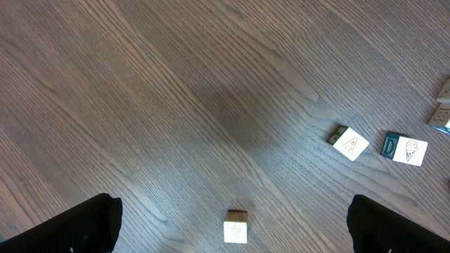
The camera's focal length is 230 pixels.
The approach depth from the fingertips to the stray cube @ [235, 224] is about 14.3 centimetres.
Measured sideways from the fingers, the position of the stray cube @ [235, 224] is 1.3 centimetres right.
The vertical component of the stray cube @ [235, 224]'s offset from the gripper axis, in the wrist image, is 17.6 centimetres down.
